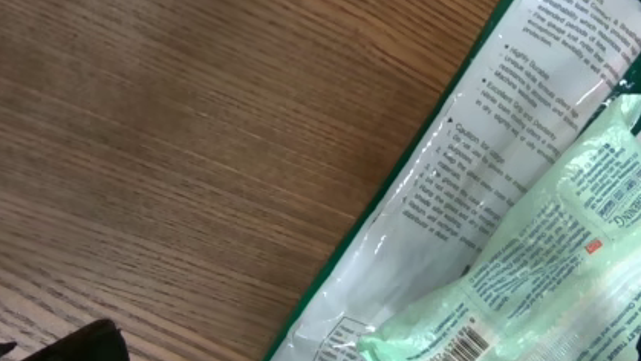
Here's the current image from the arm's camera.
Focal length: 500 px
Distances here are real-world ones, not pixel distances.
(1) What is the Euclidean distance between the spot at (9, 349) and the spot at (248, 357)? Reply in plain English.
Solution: 0.08m
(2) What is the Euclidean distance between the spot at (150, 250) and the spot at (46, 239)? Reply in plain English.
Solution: 0.04m
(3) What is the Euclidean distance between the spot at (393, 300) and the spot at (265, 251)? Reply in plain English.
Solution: 0.05m
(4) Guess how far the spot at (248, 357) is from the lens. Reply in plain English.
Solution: Somewhere near 0.20m.
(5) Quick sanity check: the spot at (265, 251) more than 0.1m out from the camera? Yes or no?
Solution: yes
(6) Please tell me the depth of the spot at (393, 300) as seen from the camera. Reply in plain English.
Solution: Around 0.18m.
